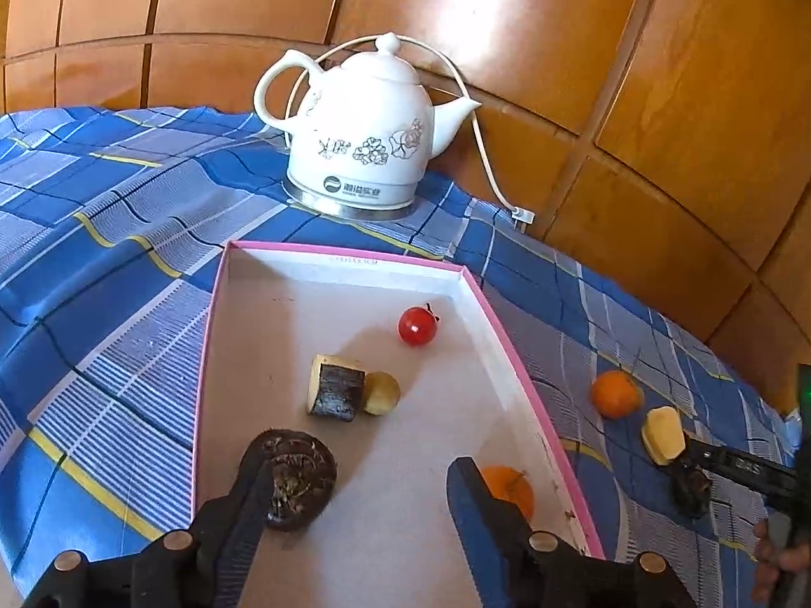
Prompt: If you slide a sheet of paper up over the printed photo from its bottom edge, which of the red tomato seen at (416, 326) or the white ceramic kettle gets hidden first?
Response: the red tomato

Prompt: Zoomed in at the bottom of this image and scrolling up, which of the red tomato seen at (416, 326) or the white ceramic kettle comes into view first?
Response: the red tomato

